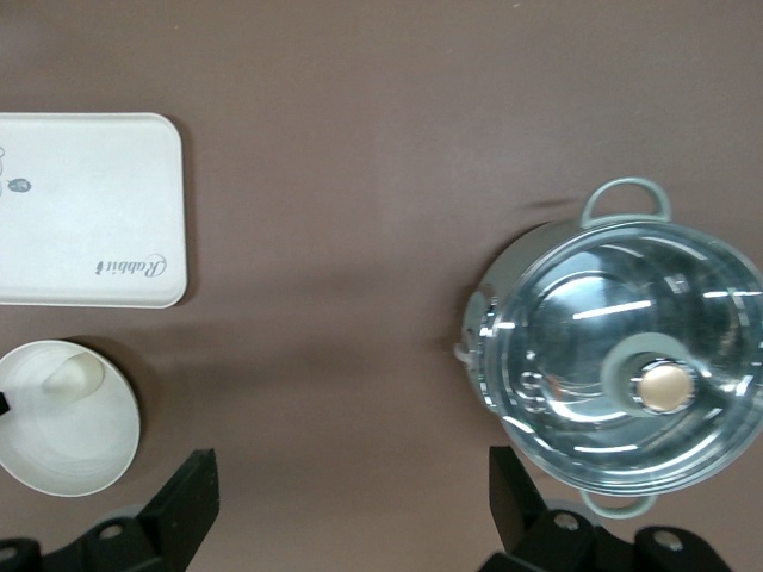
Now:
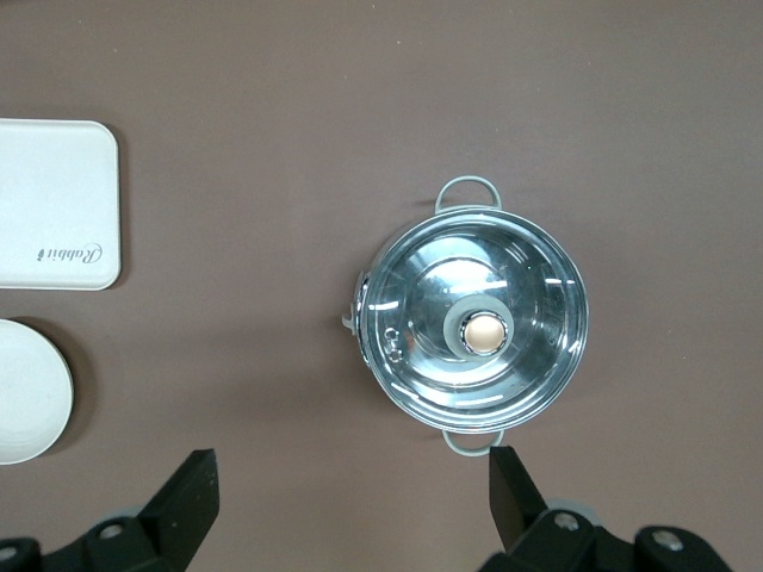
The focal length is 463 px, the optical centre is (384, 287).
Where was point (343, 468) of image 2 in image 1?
[440, 508]
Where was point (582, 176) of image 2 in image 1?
[745, 169]
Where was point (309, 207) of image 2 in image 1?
[404, 211]
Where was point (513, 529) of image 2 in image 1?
on the gripper
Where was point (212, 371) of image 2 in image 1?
[292, 398]
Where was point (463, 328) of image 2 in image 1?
[635, 379]
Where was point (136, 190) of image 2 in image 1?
[203, 192]
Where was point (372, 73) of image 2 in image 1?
[483, 45]
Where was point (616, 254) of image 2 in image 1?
out of view
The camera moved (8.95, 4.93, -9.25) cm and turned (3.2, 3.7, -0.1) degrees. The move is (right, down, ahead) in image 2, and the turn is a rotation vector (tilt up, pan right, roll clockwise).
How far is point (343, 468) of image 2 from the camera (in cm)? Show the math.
Match in image 1: (440, 508)
Lens distortion: small
With the camera's turn undone = (440, 508) rotated by (-3.2, -3.7, 0.1) degrees = (411, 539)
Parallax in y = 539 - 468 = 71 px
Pixels from centre = 539 - 287 = 252 px
Depth = (focal length × move down - pixels from centre × move ahead) / parallax = (463 × 4.93 - 252 × (-9.25)) / 71 = (2282.59 - (-2331)) / 71 = 4613.59 / 71 = 65.0 cm
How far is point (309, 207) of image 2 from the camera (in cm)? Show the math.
Match in image 1: (404, 211)
Lens distortion: small
With the camera's turn undone = (404, 211) rotated by (-3.2, -3.7, 0.1) degrees = (374, 237)
Parallax in x = 374 - 309 = 65 px
Pixels from centre = 374 - 384 = -10 px
Depth = (focal length × move right - pixels from centre × move ahead) / parallax = (463 × 8.95 - (-10) × (-9.25)) / 65 = (4143.85 - 92.5) / 65 = 4051.35 / 65 = 62.3 cm
